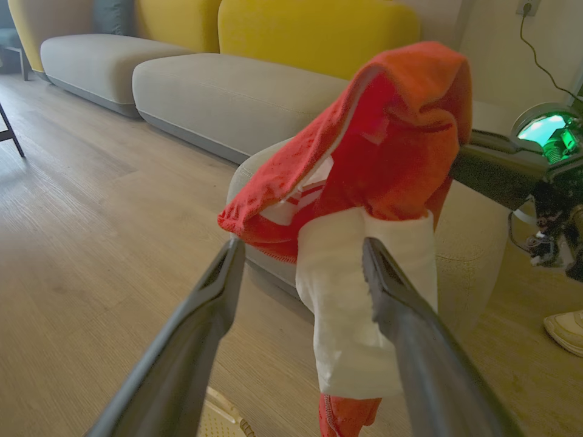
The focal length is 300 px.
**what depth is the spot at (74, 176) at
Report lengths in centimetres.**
126.1

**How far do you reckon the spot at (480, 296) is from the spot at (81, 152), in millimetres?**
1671

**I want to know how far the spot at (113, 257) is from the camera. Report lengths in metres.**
0.913

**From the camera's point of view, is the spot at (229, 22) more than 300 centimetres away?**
no

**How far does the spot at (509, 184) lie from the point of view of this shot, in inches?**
5.9

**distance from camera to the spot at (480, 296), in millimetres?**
486

